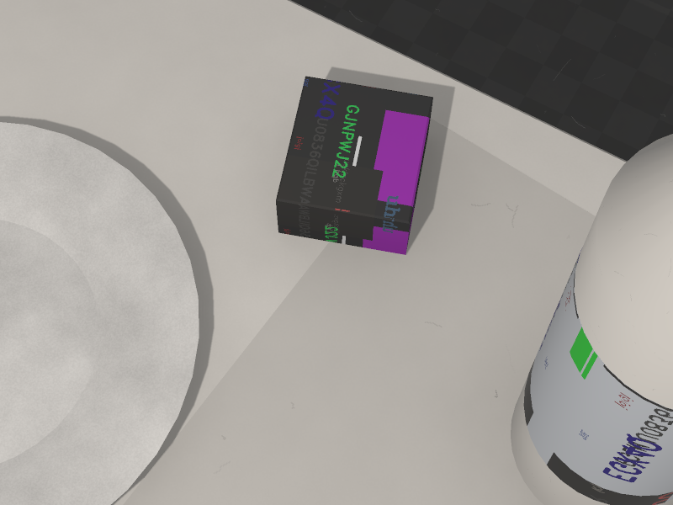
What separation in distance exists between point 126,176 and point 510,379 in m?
0.188

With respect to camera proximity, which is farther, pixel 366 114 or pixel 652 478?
pixel 366 114

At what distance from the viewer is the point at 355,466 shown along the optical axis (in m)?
0.512

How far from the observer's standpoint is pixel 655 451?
1.318ft

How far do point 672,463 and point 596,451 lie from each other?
0.084 feet

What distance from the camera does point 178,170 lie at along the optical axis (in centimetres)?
57.0

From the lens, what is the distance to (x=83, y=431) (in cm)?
50.9

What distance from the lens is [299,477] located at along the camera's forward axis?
0.510 meters

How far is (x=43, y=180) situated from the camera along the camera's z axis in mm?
555

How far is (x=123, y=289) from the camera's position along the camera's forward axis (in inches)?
21.07

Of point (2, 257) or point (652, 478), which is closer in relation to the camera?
point (652, 478)

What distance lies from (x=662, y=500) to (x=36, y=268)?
27.6 cm

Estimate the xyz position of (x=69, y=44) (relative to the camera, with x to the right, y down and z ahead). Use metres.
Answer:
(-0.127, -0.099, 0.599)

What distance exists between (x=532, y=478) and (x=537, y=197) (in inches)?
5.23

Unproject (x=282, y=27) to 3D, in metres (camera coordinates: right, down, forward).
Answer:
(-0.026, -0.108, 0.604)

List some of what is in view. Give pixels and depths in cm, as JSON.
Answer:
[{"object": "box", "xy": [353, 165], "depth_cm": 53.5}]

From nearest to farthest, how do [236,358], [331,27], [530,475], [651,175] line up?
1. [651,175]
2. [530,475]
3. [236,358]
4. [331,27]

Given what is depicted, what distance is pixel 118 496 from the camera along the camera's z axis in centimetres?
49.2
